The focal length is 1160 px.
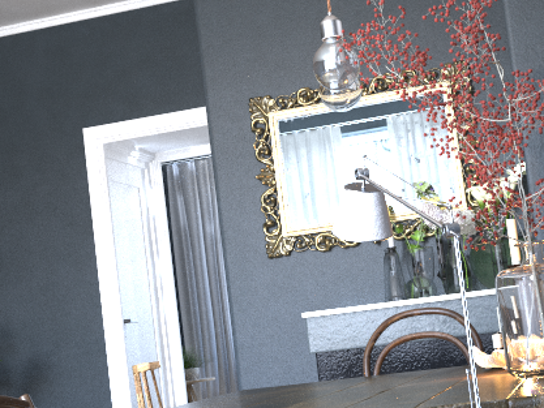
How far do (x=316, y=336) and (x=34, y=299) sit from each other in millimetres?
2794

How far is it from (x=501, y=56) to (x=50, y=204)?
306 centimetres

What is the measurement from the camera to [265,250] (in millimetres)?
5464

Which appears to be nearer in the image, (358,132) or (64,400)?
(358,132)

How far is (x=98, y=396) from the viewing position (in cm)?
685

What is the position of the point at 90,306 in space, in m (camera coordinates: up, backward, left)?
(-0.62, -6.91, 1.09)

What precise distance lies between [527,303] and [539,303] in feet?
0.08

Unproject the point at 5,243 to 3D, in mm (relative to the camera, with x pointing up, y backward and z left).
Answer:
(-242, -7103, 1637)

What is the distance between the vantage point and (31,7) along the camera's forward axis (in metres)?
6.88

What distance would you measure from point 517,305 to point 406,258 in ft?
8.73

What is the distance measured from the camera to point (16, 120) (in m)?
7.15

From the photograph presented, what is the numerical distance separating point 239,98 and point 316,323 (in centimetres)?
133

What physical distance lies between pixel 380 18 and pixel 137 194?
2745mm

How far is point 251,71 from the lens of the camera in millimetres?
5561

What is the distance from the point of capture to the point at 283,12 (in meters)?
5.54

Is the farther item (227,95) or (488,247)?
(227,95)

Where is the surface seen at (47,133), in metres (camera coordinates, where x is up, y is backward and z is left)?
(0.43, -7.09, 1.37)

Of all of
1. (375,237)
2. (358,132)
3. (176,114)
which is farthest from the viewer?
(176,114)

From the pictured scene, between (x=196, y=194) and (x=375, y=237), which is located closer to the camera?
(x=375, y=237)

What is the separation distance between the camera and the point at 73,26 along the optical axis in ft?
23.3

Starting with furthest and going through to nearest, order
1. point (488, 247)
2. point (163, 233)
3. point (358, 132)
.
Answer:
point (163, 233) > point (358, 132) > point (488, 247)

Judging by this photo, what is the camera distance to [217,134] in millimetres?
5578

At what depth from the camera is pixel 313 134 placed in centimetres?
543
